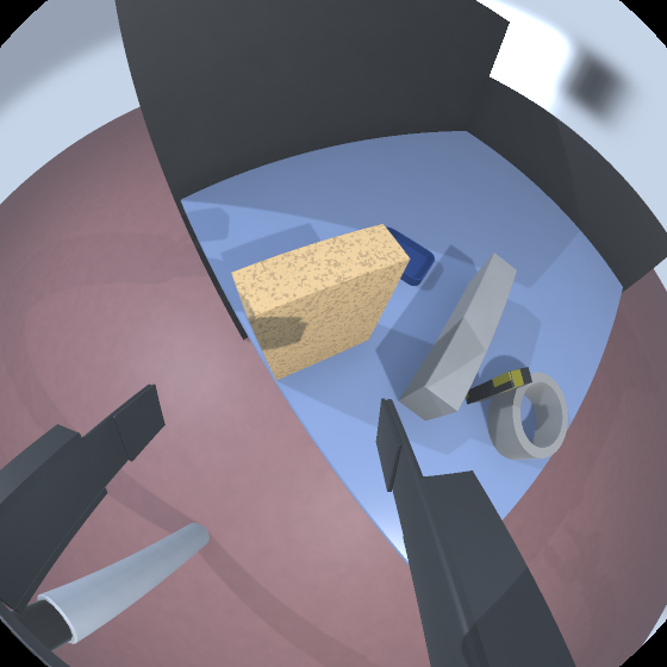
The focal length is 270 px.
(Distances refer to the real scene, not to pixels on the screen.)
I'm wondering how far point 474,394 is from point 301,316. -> about 8.3 inches
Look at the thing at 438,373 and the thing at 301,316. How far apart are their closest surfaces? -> about 2.6 inches
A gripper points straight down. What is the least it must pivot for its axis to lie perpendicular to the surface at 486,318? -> about 0°
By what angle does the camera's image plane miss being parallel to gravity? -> about 66°
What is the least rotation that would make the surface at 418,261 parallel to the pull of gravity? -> about 89°
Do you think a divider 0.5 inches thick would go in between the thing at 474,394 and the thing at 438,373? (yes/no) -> yes
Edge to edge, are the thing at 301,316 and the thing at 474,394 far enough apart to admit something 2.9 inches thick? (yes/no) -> yes
